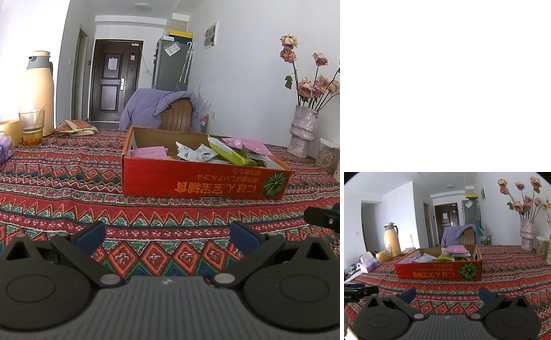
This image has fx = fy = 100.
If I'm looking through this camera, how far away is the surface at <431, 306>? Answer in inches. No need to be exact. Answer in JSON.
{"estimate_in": 9}

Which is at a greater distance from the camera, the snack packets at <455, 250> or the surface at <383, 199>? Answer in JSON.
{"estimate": "surface at <383, 199>"}

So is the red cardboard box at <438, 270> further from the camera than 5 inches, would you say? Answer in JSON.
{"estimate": true}

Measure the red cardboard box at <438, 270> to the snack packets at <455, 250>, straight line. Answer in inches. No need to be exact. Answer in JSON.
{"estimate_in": 3}

